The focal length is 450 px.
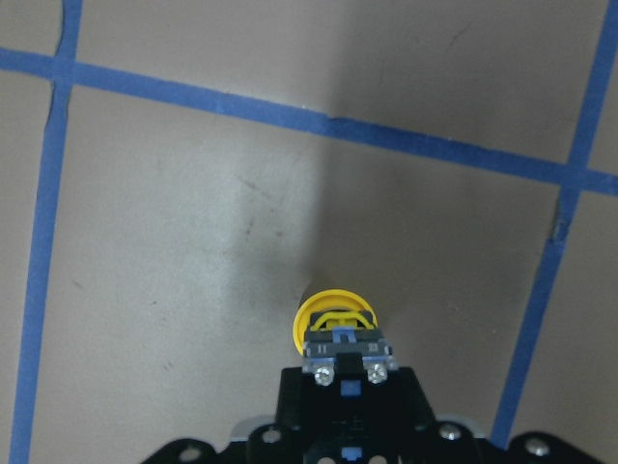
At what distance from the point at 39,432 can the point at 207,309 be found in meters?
0.110

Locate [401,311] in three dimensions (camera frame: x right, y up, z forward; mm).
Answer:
(44, -39, 223)

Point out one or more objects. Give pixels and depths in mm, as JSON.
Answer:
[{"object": "cap", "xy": [335, 319], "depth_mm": 178}]

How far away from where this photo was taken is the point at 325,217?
21.5 cm

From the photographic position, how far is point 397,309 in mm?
223

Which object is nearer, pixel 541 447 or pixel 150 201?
pixel 541 447

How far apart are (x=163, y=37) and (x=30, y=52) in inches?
2.41

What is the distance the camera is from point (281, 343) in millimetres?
224

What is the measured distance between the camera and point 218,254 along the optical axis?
0.713 ft

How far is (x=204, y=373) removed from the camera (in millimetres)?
226

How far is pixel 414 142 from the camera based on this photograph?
0.211 metres

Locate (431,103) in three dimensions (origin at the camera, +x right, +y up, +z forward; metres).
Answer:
(0.055, 0.060, 0.208)

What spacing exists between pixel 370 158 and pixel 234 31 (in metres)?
0.084

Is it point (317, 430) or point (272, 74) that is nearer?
point (317, 430)

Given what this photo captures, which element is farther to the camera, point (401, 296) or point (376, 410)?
point (401, 296)

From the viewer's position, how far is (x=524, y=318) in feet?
0.737

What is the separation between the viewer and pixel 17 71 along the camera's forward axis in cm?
20.3

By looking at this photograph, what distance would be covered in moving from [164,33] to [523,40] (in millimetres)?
163
